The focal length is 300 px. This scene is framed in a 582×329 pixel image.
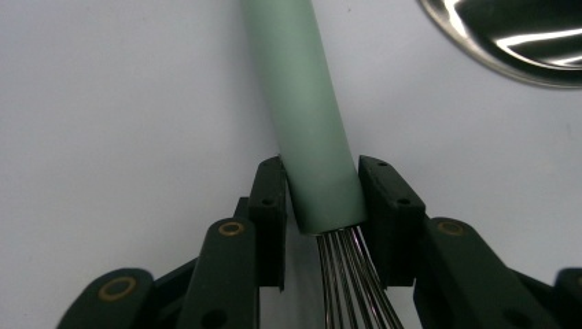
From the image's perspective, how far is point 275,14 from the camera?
8.4 cm

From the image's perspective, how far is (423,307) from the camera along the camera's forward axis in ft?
0.228

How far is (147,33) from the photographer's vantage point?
0.123 metres

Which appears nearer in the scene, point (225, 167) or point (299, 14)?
point (299, 14)

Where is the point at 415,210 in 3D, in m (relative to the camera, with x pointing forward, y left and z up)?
(0.068, -0.029, -0.011)

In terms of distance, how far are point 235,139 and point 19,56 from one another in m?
0.091

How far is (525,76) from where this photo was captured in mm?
134

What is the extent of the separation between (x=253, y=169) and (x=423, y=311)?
0.244 feet

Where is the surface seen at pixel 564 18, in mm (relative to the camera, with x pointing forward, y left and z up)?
(137, -127, 67)

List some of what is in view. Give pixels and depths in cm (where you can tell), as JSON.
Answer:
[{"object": "green handle", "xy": [312, 130], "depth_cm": 8.0}, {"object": "wires", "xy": [349, 274]}]

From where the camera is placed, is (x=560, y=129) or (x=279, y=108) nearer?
(x=279, y=108)

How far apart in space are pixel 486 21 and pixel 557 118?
5.5cm

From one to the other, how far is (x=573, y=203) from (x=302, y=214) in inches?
5.01

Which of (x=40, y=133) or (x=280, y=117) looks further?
(x=40, y=133)

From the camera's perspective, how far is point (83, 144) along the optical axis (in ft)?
0.374

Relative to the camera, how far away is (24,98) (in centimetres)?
11.5

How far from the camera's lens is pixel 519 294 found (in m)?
0.050

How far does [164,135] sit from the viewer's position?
11.7cm
